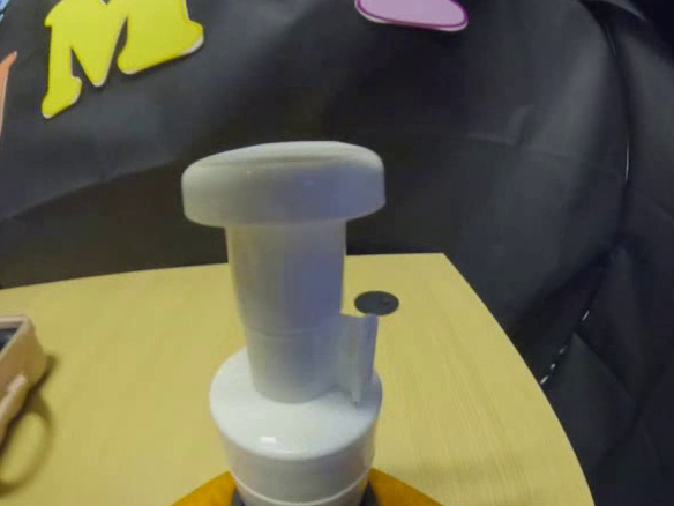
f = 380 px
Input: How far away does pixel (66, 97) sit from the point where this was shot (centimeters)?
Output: 49.2
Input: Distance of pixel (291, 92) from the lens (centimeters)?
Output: 52.4
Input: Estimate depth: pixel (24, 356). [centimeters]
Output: 30.5
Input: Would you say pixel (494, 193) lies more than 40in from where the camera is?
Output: no
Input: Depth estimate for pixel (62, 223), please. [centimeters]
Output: 59.0
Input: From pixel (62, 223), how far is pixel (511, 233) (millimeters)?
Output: 833
